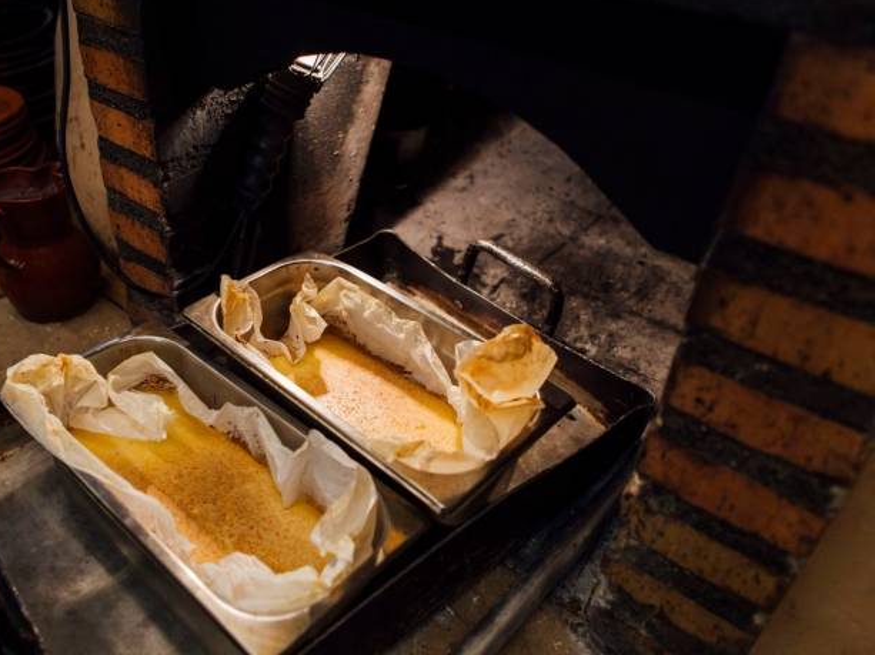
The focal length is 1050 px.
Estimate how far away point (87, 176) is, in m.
1.054
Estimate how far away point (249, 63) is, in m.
0.873
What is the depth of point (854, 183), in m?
0.582
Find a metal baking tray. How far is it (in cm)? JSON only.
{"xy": [441, 337], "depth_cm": 90.4}
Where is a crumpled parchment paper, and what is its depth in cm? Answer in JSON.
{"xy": [149, 418], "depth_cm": 83.3}
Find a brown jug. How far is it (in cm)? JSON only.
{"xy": [36, 243], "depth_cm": 100.7}
